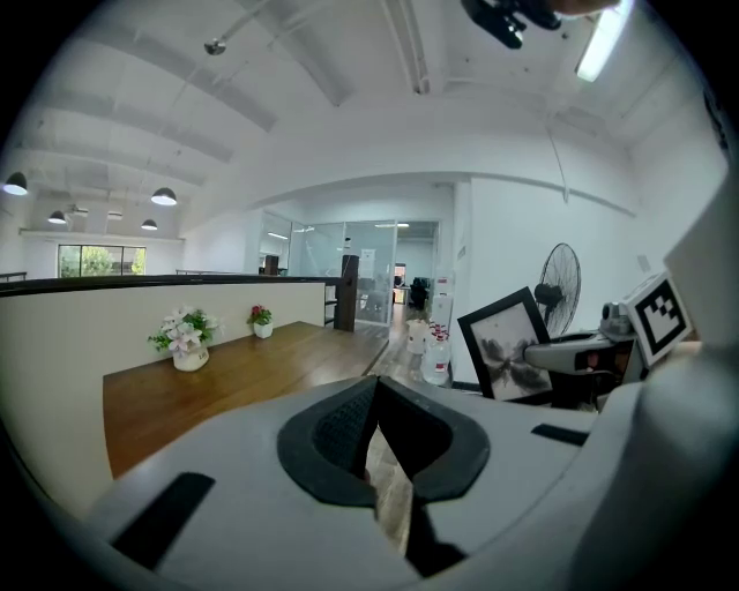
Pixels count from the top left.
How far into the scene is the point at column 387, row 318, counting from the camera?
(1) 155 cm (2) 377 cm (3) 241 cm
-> (2) 377 cm
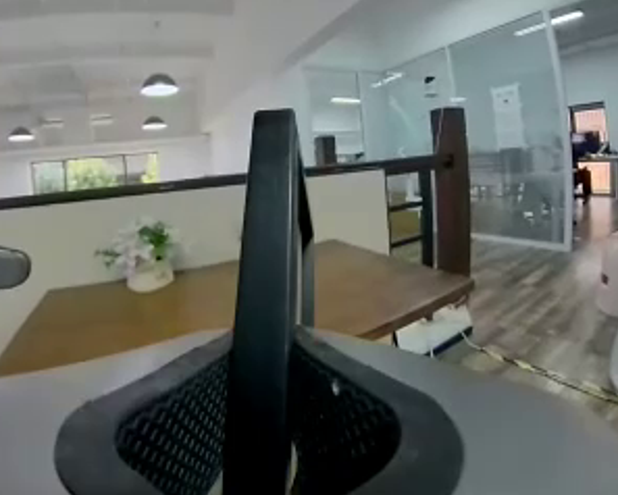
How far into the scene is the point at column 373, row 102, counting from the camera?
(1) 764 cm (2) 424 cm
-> (2) 424 cm
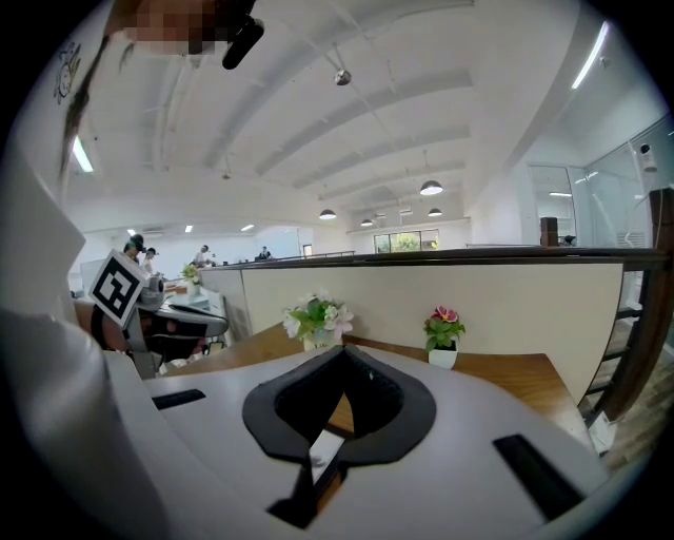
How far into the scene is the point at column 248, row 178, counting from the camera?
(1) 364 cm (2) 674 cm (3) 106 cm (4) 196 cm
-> (1) 364 cm
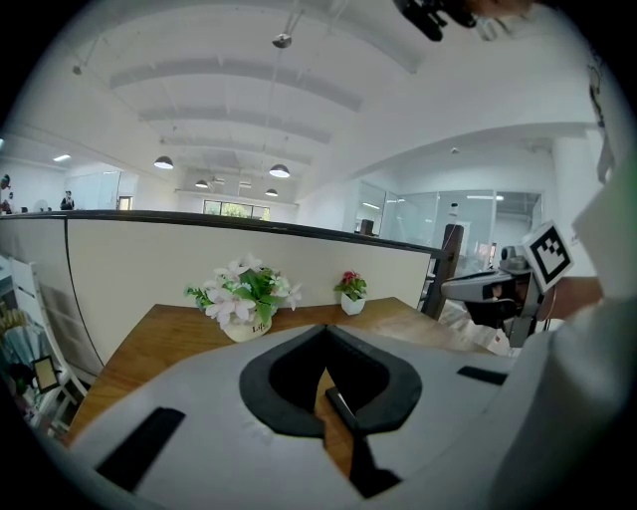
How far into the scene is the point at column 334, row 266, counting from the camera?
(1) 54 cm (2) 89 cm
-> (1) 54 cm
